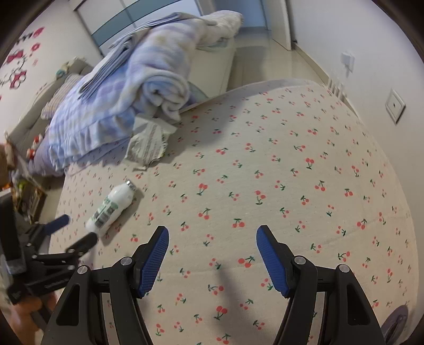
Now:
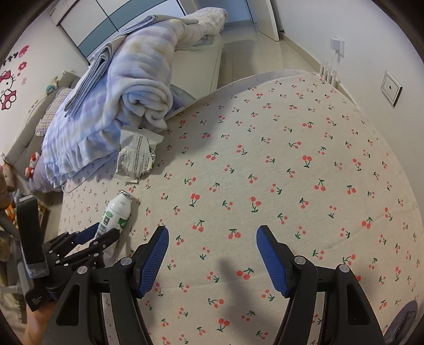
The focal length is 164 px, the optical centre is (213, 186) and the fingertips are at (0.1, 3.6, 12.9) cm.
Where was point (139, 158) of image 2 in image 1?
[151, 145]
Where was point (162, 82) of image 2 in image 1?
[182, 76]
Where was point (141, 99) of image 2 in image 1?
[160, 89]
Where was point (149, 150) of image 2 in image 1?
[161, 139]
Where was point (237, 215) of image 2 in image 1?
[242, 206]
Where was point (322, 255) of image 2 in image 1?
[319, 249]
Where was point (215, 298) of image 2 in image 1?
[215, 285]
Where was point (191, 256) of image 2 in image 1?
[195, 243]
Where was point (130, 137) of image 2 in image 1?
[144, 125]
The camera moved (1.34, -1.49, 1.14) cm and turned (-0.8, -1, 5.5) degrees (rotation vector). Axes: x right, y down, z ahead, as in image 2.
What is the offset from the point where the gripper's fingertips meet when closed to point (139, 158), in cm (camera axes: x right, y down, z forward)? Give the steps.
Same point in image 1: (151, 145)
Lens distortion: too large to triangulate
Depth: about 23.7 cm
Right of the camera: about -11.7 cm
Down from the camera: about -4.5 cm
From the fingertips = (right, down, depth) - fingertips = (-11.7, -4.5, 23.7) - (0.1, 3.6, 12.9) = (-11.8, -8.1, 10.8) cm
Between the fingers? no
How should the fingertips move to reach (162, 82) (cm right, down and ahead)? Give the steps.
Same point in image 1: (182, 76)
Lens distortion: too large to triangulate
Depth: about 18.8 cm
Right of the camera: about -7.2 cm
Down from the camera: about -14.7 cm
From the fingertips = (right, down, depth) - fingertips = (-7.2, -14.7, 18.8) - (0.1, 3.6, 12.9) = (-7.3, -18.3, 5.9) cm
Between the fingers? no
